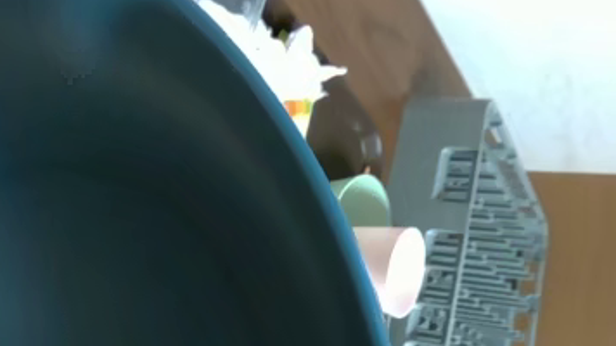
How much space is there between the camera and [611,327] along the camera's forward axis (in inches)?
36.58

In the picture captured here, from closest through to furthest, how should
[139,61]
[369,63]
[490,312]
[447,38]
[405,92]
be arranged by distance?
1. [139,61]
2. [369,63]
3. [405,92]
4. [447,38]
5. [490,312]

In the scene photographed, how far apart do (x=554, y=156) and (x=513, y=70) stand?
1.032 feet

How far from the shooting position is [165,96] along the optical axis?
128 mm

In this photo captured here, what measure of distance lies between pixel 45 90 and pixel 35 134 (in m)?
0.01

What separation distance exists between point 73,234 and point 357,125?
1.390 feet

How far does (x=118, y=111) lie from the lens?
0.14 metres

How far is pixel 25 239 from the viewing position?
154 mm

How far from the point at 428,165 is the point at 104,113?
508mm

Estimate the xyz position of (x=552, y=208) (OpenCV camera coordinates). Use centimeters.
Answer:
(48.9, 6.9, 106.4)

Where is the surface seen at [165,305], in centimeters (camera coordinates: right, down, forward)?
(-3.5, 3.3, 14.2)

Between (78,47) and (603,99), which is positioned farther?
(603,99)

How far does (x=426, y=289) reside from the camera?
1.857ft

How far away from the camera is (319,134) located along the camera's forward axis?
1.665 feet

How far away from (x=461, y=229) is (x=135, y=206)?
0.47 meters

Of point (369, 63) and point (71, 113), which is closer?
point (71, 113)

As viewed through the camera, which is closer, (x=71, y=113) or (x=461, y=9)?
(x=71, y=113)

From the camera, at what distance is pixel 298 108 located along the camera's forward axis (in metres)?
0.46

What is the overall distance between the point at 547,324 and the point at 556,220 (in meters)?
0.21

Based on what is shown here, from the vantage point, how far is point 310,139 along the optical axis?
0.50 metres

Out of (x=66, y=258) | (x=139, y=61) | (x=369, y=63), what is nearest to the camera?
(x=139, y=61)

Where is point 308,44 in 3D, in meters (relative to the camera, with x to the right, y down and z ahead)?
(0.003, -0.093, 0.424)

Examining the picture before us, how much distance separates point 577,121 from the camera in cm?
87.7
